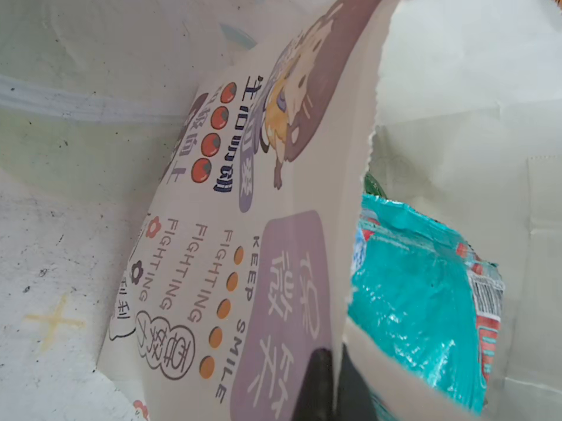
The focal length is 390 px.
closer one (the point at (474, 38), the point at (495, 146))	point at (474, 38)
closer one (the point at (179, 222), the point at (396, 298))	point at (396, 298)
closer one (the point at (552, 187), the point at (250, 359))	point at (250, 359)
the point at (16, 111) observed depth (centimeters)	27.8
estimated 3D distance, the point at (179, 222) to the point at (250, 359) (centimeters)	10.7
range the point at (552, 187) to the point at (495, 146) (centimeters)	3.8
the point at (396, 298) → the point at (474, 38) length (centimeters)	12.0
